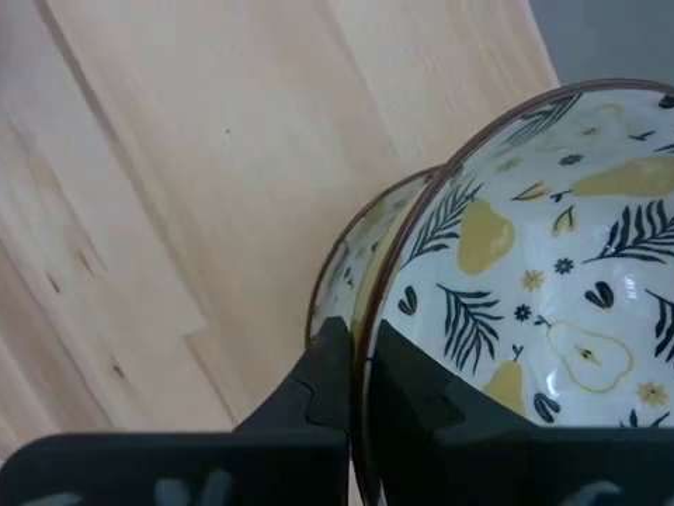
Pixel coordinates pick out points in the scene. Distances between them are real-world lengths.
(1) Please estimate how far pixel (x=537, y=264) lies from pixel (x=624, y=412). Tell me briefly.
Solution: Just about 5.4 cm.
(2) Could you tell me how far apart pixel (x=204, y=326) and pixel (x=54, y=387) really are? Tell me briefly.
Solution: The distance is about 11.6 cm.
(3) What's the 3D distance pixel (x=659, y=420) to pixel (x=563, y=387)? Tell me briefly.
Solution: It's about 3.0 cm.
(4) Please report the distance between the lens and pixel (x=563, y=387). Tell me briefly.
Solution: Looks like 14.8 cm.
